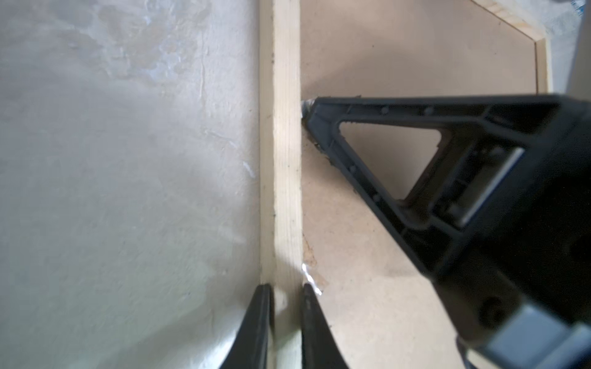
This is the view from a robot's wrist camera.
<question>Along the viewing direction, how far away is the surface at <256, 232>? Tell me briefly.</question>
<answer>Around 0.105 m.</answer>
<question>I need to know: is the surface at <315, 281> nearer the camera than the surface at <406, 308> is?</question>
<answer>yes</answer>
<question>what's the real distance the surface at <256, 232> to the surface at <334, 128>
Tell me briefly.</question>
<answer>roughly 0.061 m</answer>
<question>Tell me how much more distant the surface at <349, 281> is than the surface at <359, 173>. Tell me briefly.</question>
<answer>0.032 m behind.</answer>
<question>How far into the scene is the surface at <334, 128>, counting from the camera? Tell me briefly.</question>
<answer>0.095 m or so.</answer>
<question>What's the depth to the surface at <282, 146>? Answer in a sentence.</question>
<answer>The camera is 0.088 m from the surface at <282, 146>.</answer>
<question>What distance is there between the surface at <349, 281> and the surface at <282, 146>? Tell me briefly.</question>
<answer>Roughly 0.090 m in a straight line.</answer>
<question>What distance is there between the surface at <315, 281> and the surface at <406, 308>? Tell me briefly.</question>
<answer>Close to 0.079 m.</answer>
